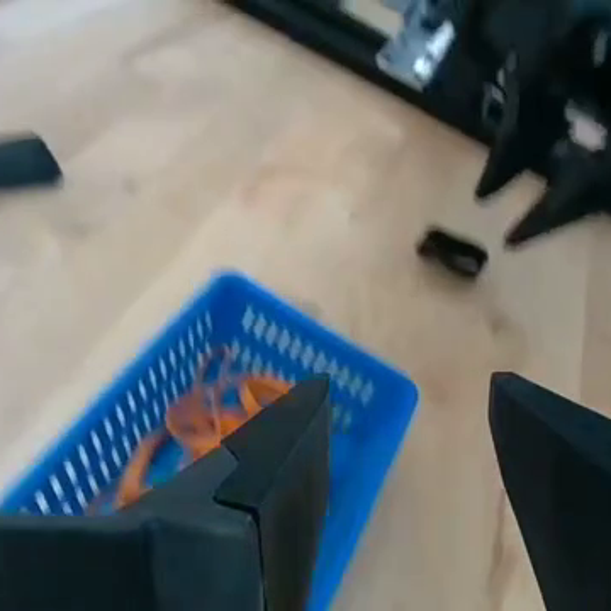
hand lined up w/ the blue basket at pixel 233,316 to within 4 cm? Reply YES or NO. NO
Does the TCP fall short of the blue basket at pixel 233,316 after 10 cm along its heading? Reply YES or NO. YES
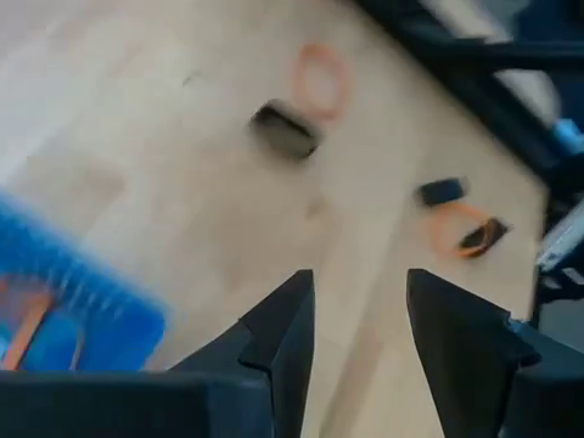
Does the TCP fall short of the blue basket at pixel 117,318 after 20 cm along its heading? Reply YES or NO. NO
